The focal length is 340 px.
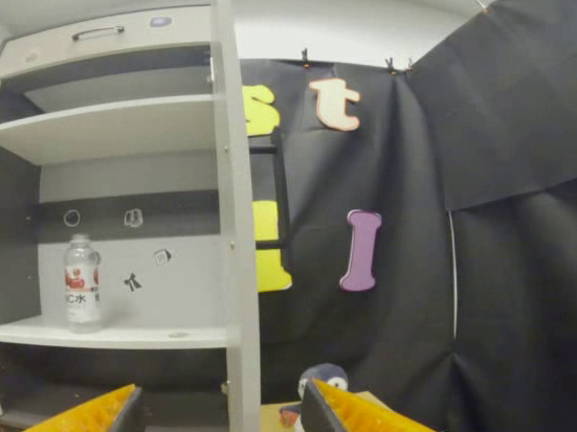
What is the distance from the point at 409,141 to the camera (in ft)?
3.85

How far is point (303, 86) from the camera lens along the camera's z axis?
1.18m

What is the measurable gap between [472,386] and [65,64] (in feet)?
5.18

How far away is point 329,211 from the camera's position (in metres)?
1.08

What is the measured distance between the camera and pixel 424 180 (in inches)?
45.14

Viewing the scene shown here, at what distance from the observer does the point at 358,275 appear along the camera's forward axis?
107.5 cm

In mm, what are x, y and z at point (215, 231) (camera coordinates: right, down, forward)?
(-173, 41, 781)

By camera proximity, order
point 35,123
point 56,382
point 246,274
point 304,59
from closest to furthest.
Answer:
point 246,274 < point 35,123 < point 56,382 < point 304,59

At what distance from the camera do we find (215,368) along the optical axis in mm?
819

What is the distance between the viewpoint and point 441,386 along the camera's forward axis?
1062 mm

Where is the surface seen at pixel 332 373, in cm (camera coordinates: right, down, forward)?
(10.8, 36.7, 63.1)

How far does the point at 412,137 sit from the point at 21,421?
4.876ft

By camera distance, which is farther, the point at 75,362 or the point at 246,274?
the point at 75,362

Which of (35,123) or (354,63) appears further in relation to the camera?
(354,63)

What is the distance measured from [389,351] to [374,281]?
0.977 ft

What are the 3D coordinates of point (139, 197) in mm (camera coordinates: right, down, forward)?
(-353, -58, 749)

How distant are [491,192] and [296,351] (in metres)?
0.86

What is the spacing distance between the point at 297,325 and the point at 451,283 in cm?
59.6

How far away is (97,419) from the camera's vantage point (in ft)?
0.29

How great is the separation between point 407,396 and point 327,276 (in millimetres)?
654

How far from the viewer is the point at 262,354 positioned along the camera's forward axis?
982 mm

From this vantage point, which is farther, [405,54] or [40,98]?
[405,54]

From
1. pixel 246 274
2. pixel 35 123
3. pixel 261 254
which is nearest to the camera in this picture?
pixel 246 274
